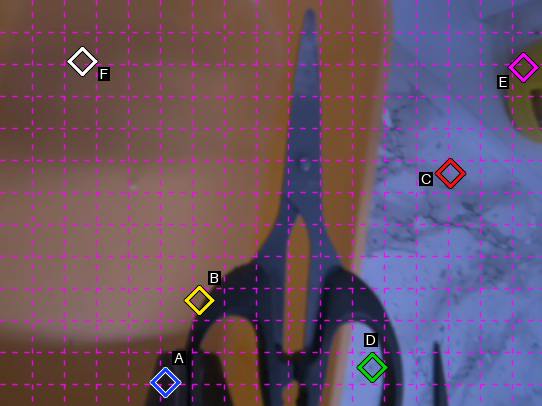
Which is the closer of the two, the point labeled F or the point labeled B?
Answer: The point labeled F, I think.
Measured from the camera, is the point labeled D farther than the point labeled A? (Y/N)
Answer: Y
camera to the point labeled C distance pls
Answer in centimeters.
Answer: It's 31.2 cm away.
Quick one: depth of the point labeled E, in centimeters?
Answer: 30.3 cm, roughly.
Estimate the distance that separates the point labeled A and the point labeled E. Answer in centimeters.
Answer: Somewhere around 32.5 cm.
